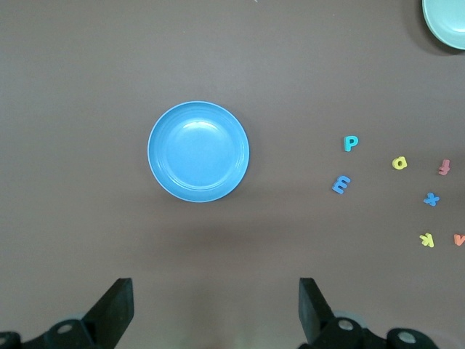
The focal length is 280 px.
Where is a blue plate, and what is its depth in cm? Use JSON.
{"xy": [198, 152], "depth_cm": 56.8}
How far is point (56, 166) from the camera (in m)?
0.570
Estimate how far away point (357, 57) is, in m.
0.549
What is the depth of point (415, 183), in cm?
59.9
